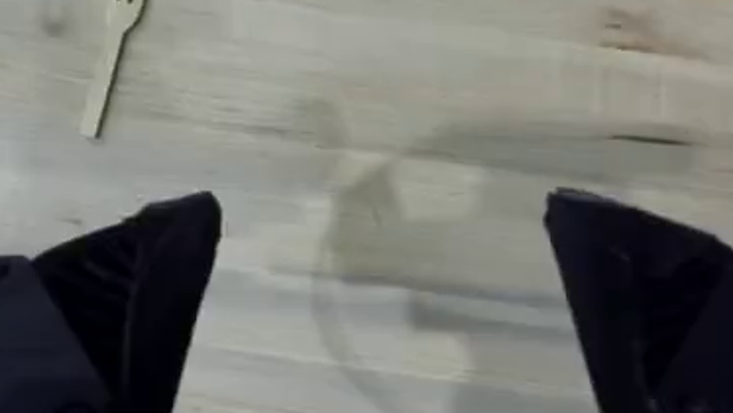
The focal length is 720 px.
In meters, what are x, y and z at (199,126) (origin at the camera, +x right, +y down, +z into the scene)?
(-0.113, -0.054, 0.485)

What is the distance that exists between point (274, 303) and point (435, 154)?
0.148 metres

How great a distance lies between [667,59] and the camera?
1.563ft

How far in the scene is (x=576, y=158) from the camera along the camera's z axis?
1.581 feet

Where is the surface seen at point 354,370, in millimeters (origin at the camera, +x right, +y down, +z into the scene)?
(-8, 111, 495)

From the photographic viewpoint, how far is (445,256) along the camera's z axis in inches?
19.22

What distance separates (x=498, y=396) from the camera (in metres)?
0.495

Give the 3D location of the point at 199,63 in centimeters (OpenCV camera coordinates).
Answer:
(-11.3, -9.6, 48.2)

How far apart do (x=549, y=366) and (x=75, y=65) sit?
1.242 feet

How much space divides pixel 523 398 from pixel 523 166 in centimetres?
15.7

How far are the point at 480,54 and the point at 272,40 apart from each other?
141mm

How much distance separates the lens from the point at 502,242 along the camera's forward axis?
1.597 feet

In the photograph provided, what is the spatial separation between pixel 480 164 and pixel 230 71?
0.588ft

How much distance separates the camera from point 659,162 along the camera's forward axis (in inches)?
18.94

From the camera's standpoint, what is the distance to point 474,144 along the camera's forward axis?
48.2 cm

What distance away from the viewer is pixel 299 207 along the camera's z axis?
487 mm

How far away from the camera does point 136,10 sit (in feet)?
1.572

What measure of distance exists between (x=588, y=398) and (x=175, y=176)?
0.317m
